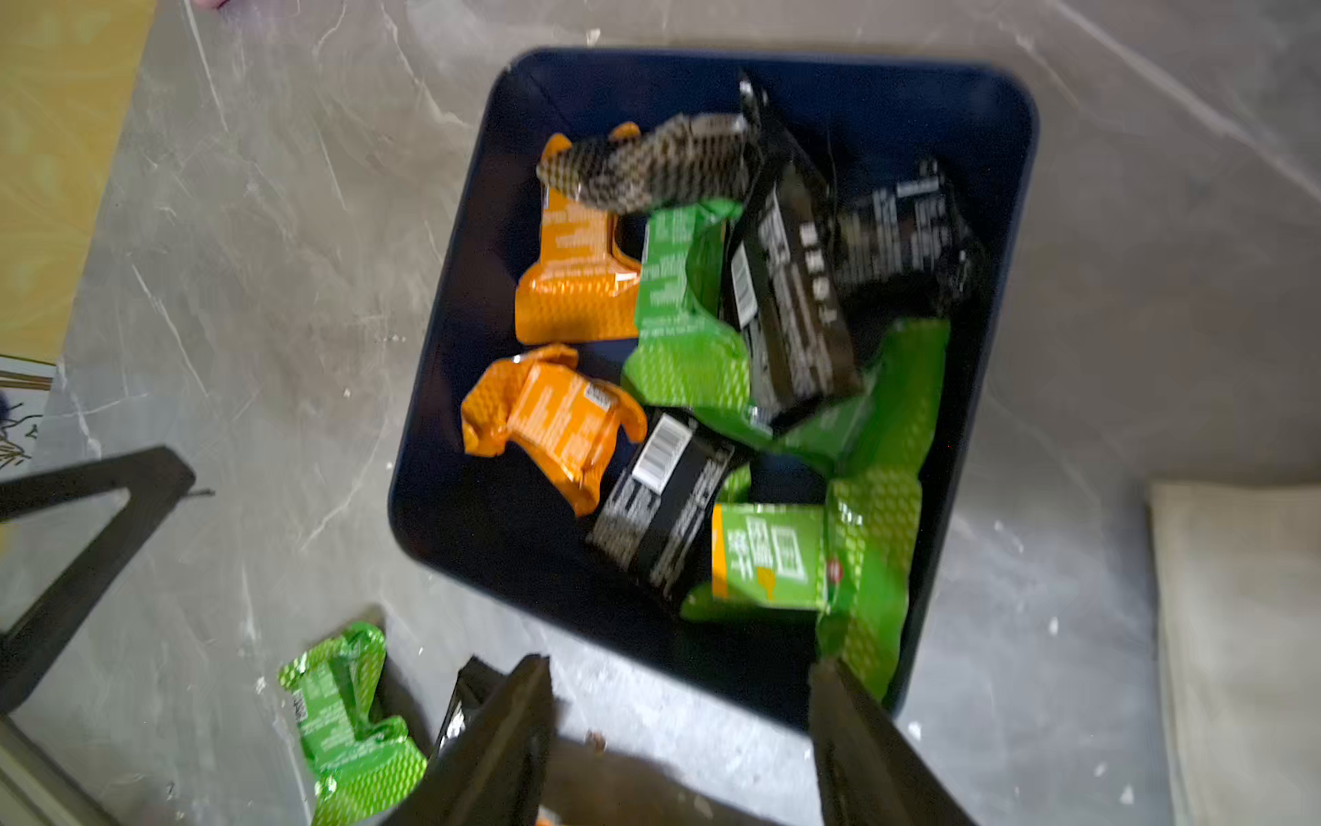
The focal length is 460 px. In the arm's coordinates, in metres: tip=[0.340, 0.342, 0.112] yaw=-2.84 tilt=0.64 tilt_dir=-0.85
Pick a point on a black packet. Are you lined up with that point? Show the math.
Black packet: pixel (663, 507)
Going straight down, the gripper lands at: (736, 591)
Error right in the image ≈ -0.031 m
Error up in the image ≈ 0.026 m
Image right, in the arm's axes = (cos(yaw), sin(yaw)) = (cos(-2.84), sin(-2.84)) = (-0.955, -0.297)
Image up, in the arm's axes = (-sin(yaw), cos(yaw)) = (0.297, -0.955)
Move = error right * image right + error up * image up = -0.031 * (-0.955, -0.297) + 0.026 * (0.297, -0.955) = (0.037, -0.016) m
Target = tip + move = (0.340, 0.342) + (0.037, -0.016) = (0.377, 0.326) m
Length of the move = sqrt(0.037^2 + (-0.016)^2) = 0.040 m
Lined up (within 0.02 m)? 0.040 >= 0.02, so no
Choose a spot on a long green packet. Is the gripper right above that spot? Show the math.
Long green packet: pixel (883, 514)
Going straight down, the gripper lands at: (736, 591)
Error right in the image ≈ 0.049 m
Error up in the image ≈ 0.028 m
Image right, in the arm's axes = (cos(yaw), sin(yaw)) = (cos(-2.84), sin(-2.84)) = (-0.955, -0.297)
Image up, in the arm's axes = (-sin(yaw), cos(yaw)) = (0.297, -0.955)
Move = error right * image right + error up * image up = 0.049 * (-0.955, -0.297) + 0.028 * (0.297, -0.955) = (-0.038, -0.041) m
Target = tip + move = (0.340, 0.342) + (-0.038, -0.041) = (0.302, 0.301) m
Length of the move = sqrt((-0.038)^2 + (-0.041)^2) = 0.056 m
Lined up (within 0.02 m)? 0.056 >= 0.02, so no
